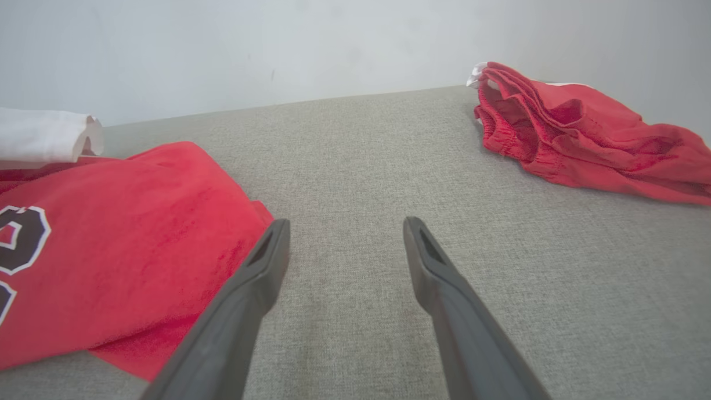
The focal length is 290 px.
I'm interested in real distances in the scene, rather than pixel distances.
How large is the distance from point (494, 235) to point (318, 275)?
0.384 ft

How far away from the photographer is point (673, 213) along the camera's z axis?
19.4cm

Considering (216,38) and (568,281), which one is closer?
(568,281)

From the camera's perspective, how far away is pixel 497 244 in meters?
0.181

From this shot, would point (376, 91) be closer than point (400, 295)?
No

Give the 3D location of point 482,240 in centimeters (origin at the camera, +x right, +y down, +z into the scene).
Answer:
(8.3, 2.6, 18.4)

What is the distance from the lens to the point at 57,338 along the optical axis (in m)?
0.138

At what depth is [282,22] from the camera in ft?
1.612

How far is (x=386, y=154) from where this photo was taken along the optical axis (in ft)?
0.869

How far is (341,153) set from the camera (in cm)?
27.0

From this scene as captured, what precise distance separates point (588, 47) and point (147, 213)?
719 mm

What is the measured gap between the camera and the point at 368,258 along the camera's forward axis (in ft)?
0.591

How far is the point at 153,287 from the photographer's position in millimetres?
151

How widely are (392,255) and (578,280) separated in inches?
4.31

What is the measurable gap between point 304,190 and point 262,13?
1.326 ft

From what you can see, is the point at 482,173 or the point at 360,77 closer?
the point at 482,173

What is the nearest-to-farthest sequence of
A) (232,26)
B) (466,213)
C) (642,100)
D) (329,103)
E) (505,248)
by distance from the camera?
(505,248), (466,213), (329,103), (232,26), (642,100)

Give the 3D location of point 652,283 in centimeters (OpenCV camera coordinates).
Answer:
(17.4, 4.8, 15.7)

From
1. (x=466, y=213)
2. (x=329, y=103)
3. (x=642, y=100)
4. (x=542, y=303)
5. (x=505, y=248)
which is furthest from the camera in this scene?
(x=642, y=100)

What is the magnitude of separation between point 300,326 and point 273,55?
50.6 centimetres

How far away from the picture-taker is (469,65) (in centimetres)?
54.2

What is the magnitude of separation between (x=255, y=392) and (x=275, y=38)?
0.534 meters

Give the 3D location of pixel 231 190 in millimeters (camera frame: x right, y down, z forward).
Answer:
(-86, -7, 199)
